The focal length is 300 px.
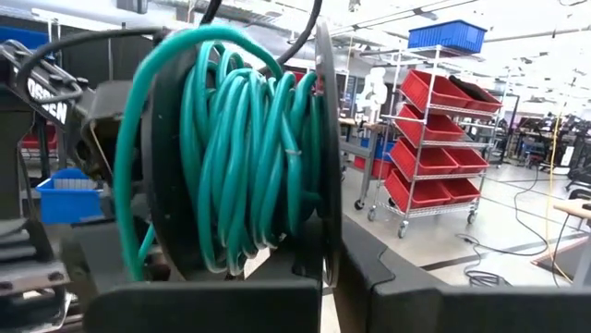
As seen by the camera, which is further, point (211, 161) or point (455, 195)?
point (455, 195)

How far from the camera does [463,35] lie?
8.132 ft

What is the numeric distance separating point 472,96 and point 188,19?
4403 mm

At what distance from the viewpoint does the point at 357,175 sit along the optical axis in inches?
162.55

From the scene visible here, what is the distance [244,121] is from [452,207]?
3.483 meters

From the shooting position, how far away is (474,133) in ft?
11.205

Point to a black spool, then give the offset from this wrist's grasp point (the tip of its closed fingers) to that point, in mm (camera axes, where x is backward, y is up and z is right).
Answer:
(174,140), offset (15, 27, -49)

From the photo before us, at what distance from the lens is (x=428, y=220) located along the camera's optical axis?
3.318m

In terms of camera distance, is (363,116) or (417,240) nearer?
(417,240)

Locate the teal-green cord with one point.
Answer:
(241, 157)

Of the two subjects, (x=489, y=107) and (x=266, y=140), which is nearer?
(x=266, y=140)

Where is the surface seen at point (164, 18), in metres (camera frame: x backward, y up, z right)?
(-4.790, 2.413, -2.136)

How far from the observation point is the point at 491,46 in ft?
14.668

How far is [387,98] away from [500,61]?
2706 mm

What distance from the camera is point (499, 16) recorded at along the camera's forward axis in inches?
156.48

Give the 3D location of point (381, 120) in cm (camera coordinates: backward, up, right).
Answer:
(-322.5, 51.4, 92.0)

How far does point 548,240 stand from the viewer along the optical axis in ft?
9.948

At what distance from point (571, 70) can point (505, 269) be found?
3855mm

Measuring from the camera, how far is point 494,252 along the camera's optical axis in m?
2.734
